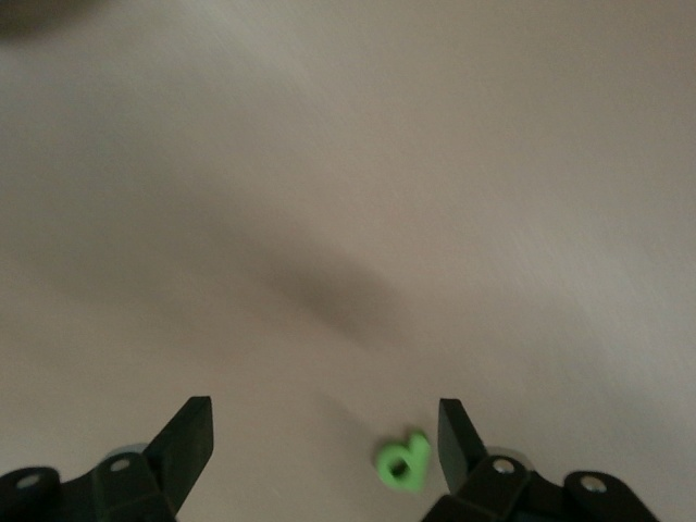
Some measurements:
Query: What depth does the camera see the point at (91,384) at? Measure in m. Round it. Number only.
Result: 0.24
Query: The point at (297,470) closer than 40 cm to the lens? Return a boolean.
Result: true
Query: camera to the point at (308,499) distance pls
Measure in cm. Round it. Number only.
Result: 24
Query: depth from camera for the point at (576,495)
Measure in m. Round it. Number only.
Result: 0.09
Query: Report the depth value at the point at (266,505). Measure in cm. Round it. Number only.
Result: 24
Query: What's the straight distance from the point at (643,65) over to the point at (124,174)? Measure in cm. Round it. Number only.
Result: 26
